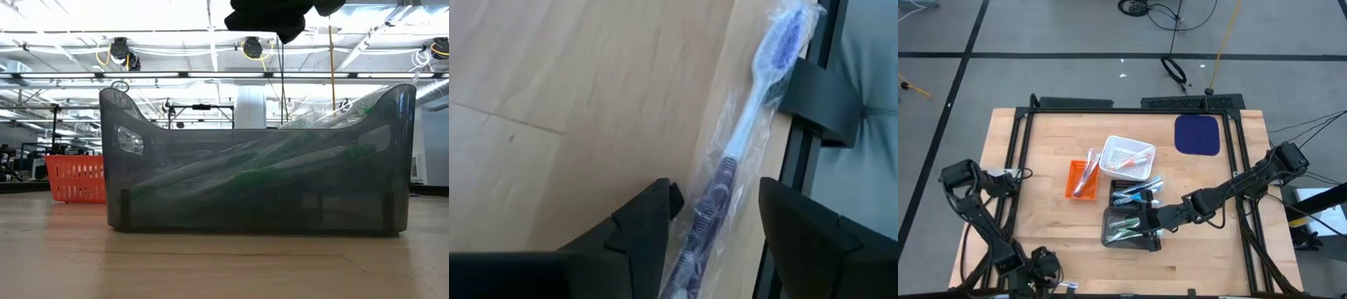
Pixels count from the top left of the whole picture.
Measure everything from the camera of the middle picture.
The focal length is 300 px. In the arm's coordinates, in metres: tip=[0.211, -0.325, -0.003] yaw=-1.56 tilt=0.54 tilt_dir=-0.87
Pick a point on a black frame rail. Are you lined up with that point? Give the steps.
Black frame rail: at (797, 151)
Going straight down, the gripper lands at: (709, 186)
Gap right in the picture ~ 0.044 m
Gap up in the picture ~ 0.012 m
Picture right, in the arm's axes = (cos(yaw), sin(yaw)) = (cos(-1.56), sin(-1.56)) = (0.011, -1.000)
Picture up, in the arm's axes = (-sin(yaw), cos(yaw)) = (1.000, 0.011)
Move = gap right * picture right + gap up * picture up = 0.044 * (0.011, -1.000) + 0.012 * (1.000, 0.011) = (0.012, -0.044) m
Goal = tip + move = (0.211, -0.325) + (0.012, -0.044) = (0.223, -0.369) m
Length of the move = sqrt(0.012**2 + (-0.044)**2) = 0.046 m
Lined up (within 0.02 m)? 0.046 >= 0.02, so no
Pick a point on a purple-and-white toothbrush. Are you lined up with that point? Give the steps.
Purple-and-white toothbrush: at (755, 87)
Going straight down, the gripper lands at: (709, 186)
Gap right in the picture ~ 0.020 m
Gap up in the picture ~ 0.038 m
Picture right, in the arm's axes = (cos(yaw), sin(yaw)) = (cos(-1.56), sin(-1.56)) = (0.011, -1.000)
Picture up, in the arm's axes = (-sin(yaw), cos(yaw)) = (1.000, 0.011)
Move = gap right * picture right + gap up * picture up = 0.020 * (0.011, -1.000) + 0.038 * (1.000, 0.011) = (0.038, -0.020) m
Goal = tip + move = (0.211, -0.325) + (0.038, -0.020) = (0.249, -0.345) m
Length of the move = sqrt(0.038**2 + (-0.020)**2) = 0.043 m
Lined up (within 0.02 m)? 0.043 >= 0.02, so no
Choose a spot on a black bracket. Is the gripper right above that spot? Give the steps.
Black bracket: at (821, 105)
Going straight down, the gripper lands at: (709, 186)
Gap right in the picture ~ 0.049 m
Gap up in the picture ~ 0.030 m
Picture right, in the arm's axes = (cos(yaw), sin(yaw)) = (cos(-1.56), sin(-1.56)) = (0.011, -1.000)
Picture up, in the arm's axes = (-sin(yaw), cos(yaw)) = (1.000, 0.011)
Move = gap right * picture right + gap up * picture up = 0.049 * (0.011, -1.000) + 0.030 * (1.000, 0.011) = (0.031, -0.049) m
Goal = tip + move = (0.211, -0.325) + (0.031, -0.049) = (0.242, -0.374) m
Length of the move = sqrt(0.031**2 + (-0.049)**2) = 0.058 m
Lined up (within 0.02 m)? 0.058 >= 0.02, so no
